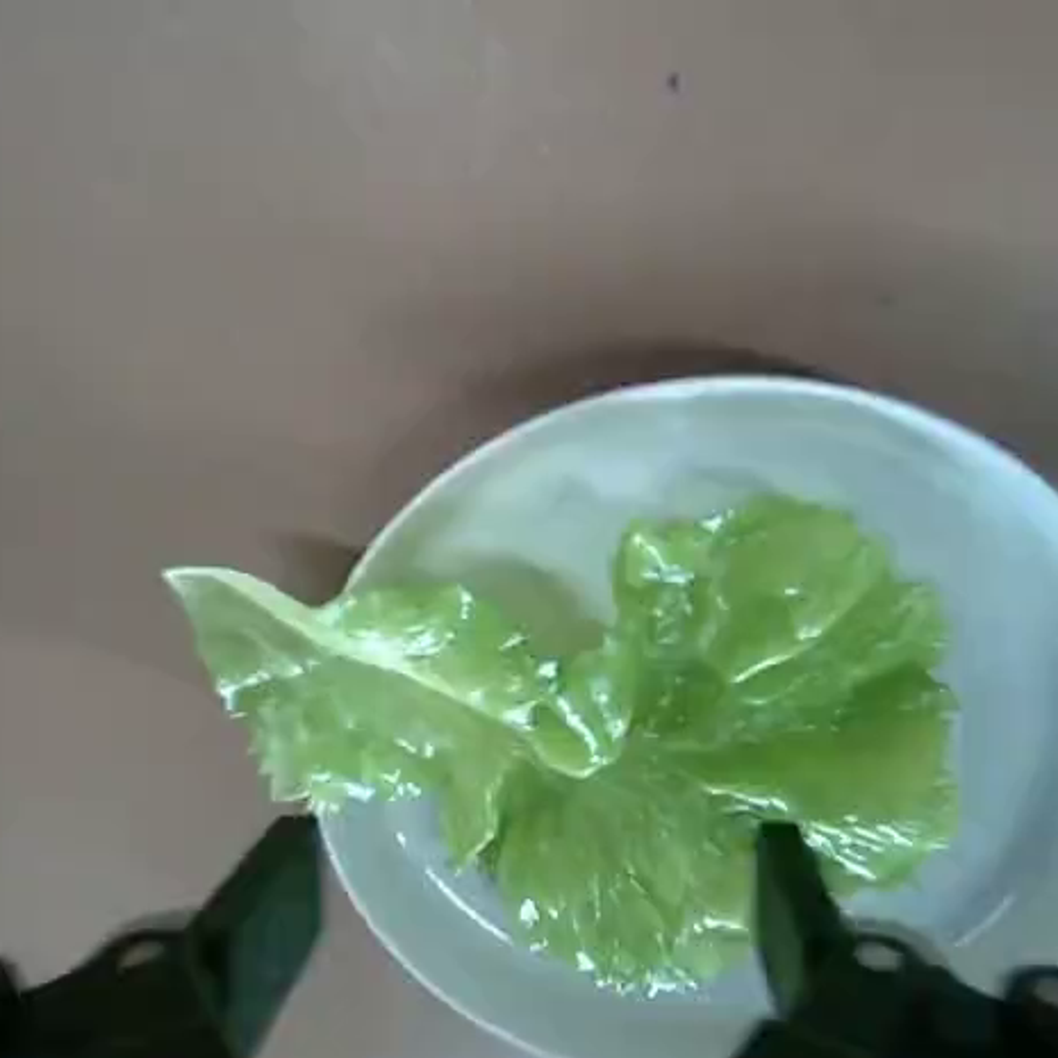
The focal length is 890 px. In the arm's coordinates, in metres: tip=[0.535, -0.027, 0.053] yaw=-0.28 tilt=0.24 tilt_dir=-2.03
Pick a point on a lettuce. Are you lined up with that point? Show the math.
Lettuce: at (758, 683)
Spot straight below the gripper: (558, 741)
Gap right in the image: about 0.042 m
Gap up in the image: about 0.011 m
Image right, in the arm's axes = (cos(yaw), sin(yaw)) = (cos(-0.28), sin(-0.28)) = (0.961, -0.276)
Image up, in the arm's axes = (-sin(yaw), cos(yaw)) = (0.276, 0.961)
Move = gap right * image right + gap up * image up = 0.042 * (0.961, -0.276) + 0.011 * (0.276, 0.961) = (0.043, -0.001) m
New position = tip + move = (0.535, -0.027) + (0.043, -0.001) = (0.578, -0.028) m
Length of the move = sqrt(0.043^2 + (-0.001)^2) = 0.043 m
Lined up (within 0.02 m)? 0.043 >= 0.02, so no
